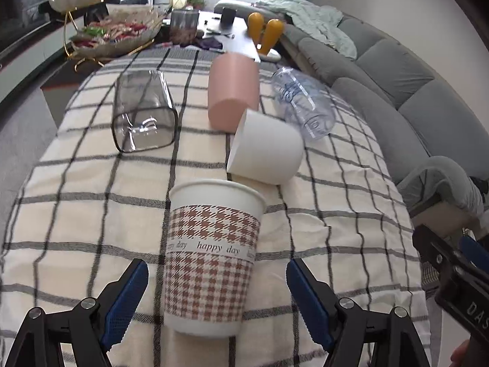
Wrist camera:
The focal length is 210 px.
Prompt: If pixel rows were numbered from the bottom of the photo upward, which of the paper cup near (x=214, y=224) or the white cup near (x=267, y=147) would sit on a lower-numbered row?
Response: the paper cup

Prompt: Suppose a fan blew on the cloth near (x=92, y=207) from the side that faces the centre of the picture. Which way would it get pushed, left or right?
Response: left

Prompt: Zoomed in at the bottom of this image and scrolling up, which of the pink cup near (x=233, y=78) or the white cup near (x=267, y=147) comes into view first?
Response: the white cup

